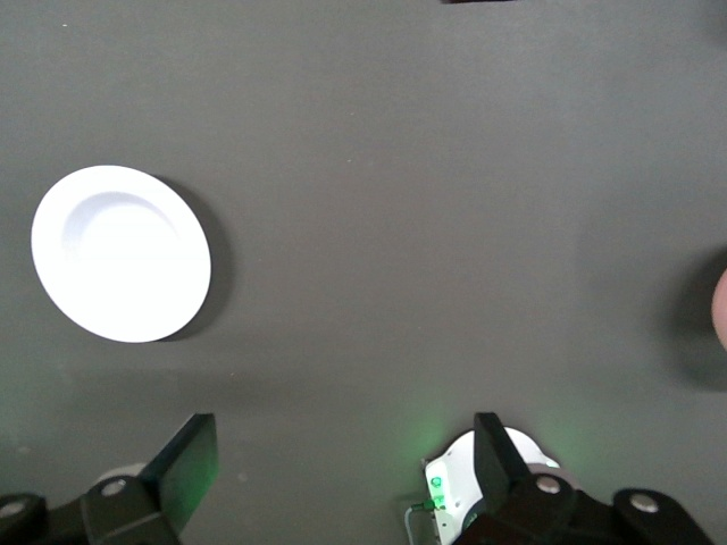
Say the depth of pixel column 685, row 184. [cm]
about 51 centimetres
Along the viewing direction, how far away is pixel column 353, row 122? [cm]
about 51 centimetres
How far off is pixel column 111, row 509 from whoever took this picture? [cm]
about 10 centimetres
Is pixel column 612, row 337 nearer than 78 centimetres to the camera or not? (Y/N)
Y
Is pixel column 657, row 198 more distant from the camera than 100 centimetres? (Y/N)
N
